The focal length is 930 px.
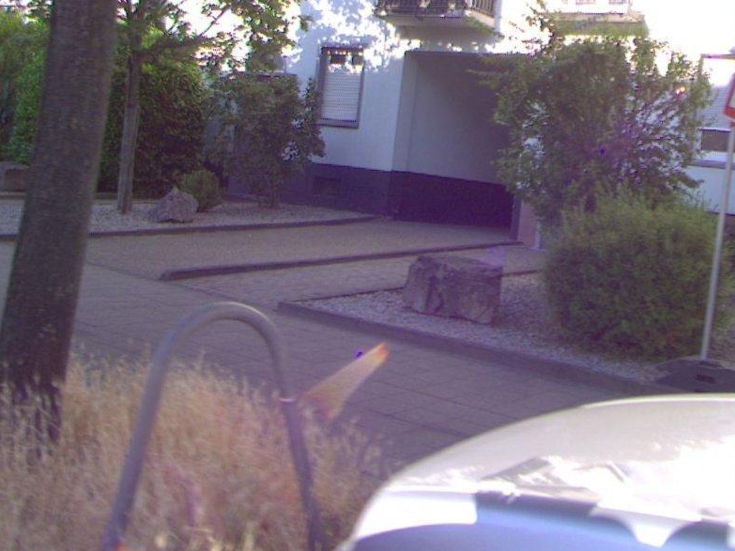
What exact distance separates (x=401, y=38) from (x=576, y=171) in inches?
333

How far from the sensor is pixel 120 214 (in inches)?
593

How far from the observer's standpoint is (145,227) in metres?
14.3

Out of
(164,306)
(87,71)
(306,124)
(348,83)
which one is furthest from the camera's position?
(348,83)

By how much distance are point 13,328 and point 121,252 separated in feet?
15.7

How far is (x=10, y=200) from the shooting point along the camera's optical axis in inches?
671

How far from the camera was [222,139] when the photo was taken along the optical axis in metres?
17.1

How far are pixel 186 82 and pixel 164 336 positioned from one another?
13.0 m

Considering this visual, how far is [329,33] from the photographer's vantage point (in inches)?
746

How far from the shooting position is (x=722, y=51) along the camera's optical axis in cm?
1334

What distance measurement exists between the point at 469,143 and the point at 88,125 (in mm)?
16246

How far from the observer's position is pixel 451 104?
19173mm

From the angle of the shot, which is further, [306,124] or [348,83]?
[348,83]

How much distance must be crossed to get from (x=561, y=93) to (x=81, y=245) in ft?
21.4

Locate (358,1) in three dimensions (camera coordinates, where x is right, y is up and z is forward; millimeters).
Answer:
(-161, 5246, 18418)

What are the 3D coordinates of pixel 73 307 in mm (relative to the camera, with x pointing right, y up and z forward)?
(-1207, -119, 4183)

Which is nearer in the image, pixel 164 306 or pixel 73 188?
pixel 73 188

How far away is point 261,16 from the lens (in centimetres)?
1357

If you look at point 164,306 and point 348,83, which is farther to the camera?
point 348,83

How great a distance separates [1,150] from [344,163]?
6.89 m

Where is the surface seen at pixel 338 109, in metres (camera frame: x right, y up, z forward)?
(-0.53, 3.26, 19.02)

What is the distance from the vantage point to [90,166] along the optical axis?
415 centimetres

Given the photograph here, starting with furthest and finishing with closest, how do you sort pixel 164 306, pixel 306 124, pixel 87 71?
pixel 306 124 → pixel 164 306 → pixel 87 71
